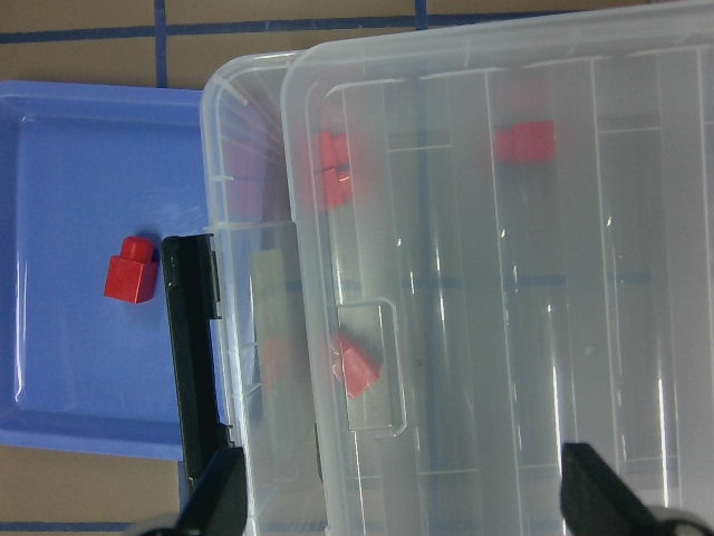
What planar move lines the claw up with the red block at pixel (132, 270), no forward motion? 215 mm left; 23 mm up
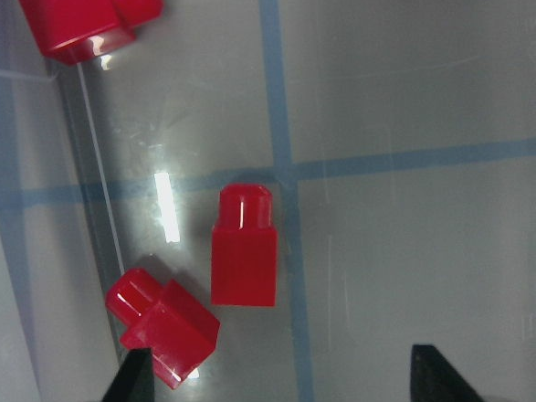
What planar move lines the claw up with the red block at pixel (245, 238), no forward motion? 13 mm left; 37 mm up
